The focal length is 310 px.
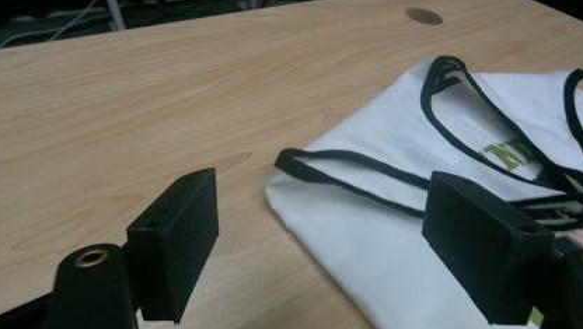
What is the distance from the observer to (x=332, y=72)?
0.28m

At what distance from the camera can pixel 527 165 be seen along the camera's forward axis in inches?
8.84

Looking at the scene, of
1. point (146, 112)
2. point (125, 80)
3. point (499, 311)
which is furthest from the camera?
point (125, 80)

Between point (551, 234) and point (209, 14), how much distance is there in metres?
2.12

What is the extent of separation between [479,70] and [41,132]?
1.276ft

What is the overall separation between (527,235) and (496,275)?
0.040 feet

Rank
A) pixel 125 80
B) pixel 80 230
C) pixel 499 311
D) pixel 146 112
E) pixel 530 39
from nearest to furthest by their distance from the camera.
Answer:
pixel 499 311, pixel 80 230, pixel 146 112, pixel 125 80, pixel 530 39

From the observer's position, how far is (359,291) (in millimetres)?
149

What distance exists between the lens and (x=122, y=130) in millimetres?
206

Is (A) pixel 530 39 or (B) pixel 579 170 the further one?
(A) pixel 530 39

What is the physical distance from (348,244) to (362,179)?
4.8cm

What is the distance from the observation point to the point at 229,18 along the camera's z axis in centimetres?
33.0

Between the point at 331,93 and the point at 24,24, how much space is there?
207.1 centimetres

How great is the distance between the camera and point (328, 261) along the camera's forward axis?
0.16 meters

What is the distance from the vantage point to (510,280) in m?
0.07

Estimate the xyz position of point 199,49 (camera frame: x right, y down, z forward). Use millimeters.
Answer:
(-85, -107, 282)

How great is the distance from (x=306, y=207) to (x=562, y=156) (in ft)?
0.70

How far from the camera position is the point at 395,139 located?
22.3cm

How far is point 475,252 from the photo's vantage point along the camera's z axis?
77 mm

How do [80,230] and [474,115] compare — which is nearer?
[80,230]

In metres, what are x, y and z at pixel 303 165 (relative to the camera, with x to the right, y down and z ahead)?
(0.007, 0.001, 0.174)

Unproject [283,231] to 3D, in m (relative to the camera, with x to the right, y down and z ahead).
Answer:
(-0.004, 0.038, 0.171)

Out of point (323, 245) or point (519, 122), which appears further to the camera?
point (519, 122)
